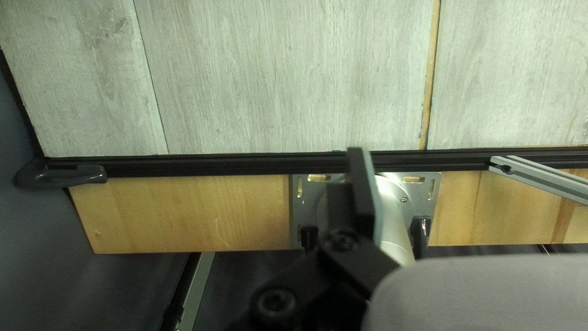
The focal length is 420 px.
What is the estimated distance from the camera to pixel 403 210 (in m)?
0.50

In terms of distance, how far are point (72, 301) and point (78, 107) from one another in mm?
248

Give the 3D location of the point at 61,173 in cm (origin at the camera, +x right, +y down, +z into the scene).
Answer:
(-27.8, 1.0, 51.3)

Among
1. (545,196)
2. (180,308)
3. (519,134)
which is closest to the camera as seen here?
(519,134)

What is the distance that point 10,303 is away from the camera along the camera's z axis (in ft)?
1.52

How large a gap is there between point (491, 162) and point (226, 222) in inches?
13.53

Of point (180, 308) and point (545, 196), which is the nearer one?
point (545, 196)

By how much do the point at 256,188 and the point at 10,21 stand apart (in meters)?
0.32

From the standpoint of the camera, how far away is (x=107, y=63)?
1.540 feet

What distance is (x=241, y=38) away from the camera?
1.462 ft

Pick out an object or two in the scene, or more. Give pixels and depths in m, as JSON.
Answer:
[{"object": "wooden strip", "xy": [196, 209], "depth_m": 0.561}]

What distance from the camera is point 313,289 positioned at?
0.10 m

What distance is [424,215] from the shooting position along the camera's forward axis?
542 millimetres

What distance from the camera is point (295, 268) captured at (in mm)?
105

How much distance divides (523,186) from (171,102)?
443mm

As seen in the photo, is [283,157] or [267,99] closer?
[267,99]

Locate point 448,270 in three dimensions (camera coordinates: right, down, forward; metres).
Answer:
(0.029, 0.020, 0.077)

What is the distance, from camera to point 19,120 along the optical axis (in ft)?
1.68
